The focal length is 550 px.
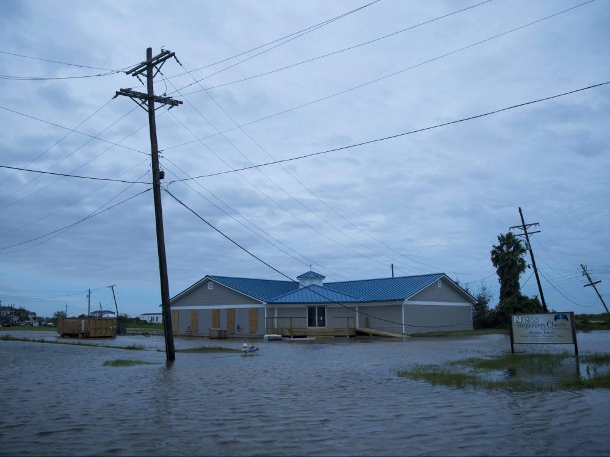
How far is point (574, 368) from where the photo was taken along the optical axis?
16088 mm

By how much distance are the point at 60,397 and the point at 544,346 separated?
76.4ft

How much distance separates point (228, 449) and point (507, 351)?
1910cm

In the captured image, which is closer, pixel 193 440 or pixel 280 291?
pixel 193 440

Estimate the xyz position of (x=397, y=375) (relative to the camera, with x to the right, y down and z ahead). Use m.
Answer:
(2.69, 4.30, 15.90)

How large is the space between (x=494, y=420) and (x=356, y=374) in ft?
25.0

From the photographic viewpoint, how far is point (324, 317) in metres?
47.6

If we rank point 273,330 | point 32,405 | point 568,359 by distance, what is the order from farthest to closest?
point 273,330, point 568,359, point 32,405

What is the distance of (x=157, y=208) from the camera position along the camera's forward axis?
874 inches

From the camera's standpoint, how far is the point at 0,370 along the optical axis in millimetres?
17738

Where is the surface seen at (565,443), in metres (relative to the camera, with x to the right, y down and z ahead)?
(3.57, 2.95, 7.48)

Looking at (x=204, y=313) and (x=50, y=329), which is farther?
(x=50, y=329)

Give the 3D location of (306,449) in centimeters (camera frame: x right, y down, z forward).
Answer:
(2, 298, 732)

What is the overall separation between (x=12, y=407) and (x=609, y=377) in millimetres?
13331

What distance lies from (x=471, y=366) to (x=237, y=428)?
11.5 meters

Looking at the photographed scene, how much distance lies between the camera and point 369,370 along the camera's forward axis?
17778 mm

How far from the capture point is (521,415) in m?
9.38

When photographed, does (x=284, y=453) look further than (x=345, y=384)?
No

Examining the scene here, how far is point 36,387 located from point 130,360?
301 inches

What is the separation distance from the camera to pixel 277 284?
5716 centimetres

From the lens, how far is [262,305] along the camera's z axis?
46875 mm

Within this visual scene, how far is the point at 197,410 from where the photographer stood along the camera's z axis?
10.3 meters

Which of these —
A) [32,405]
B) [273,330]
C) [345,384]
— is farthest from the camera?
[273,330]
